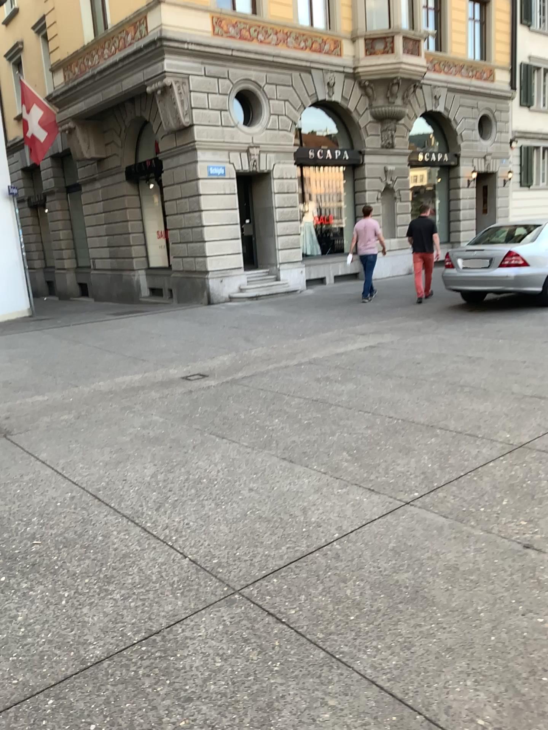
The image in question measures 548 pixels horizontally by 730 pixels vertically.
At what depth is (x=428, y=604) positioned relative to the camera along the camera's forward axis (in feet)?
7.67

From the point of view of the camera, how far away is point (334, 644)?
215 cm

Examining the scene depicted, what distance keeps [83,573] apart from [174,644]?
2.47 ft

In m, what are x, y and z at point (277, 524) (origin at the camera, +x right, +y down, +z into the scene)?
(0.01, 0.82, 3.09)

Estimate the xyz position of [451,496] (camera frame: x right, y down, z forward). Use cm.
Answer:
(94, 71, 325)

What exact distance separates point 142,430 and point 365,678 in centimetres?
323

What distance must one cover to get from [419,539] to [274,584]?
0.74 metres

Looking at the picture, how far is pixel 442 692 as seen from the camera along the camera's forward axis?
190 centimetres

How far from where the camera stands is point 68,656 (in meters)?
2.23

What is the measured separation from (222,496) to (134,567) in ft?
2.65

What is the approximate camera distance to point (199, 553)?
286 centimetres

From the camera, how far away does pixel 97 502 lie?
3564 mm

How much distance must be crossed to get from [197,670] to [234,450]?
221 centimetres

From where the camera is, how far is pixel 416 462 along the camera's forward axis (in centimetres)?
378

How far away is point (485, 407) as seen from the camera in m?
4.68

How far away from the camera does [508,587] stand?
94.5 inches

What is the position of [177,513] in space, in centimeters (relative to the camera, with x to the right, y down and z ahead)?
(-53, 82, 331)
